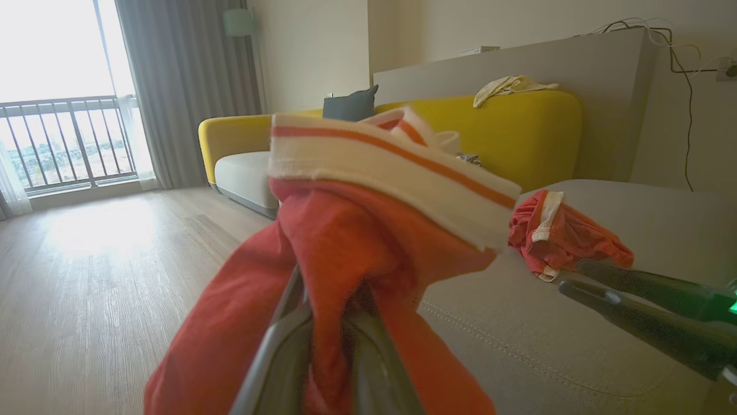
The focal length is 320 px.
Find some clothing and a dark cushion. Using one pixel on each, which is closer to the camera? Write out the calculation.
Clothing: pixel (555, 235), depth ≈ 47.7 cm
Dark cushion: pixel (349, 108), depth ≈ 180.3 cm
Depths: 47.7 < 180.3
Closer: clothing
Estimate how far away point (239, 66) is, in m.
3.132
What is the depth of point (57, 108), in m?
2.613
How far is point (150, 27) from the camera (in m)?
2.678
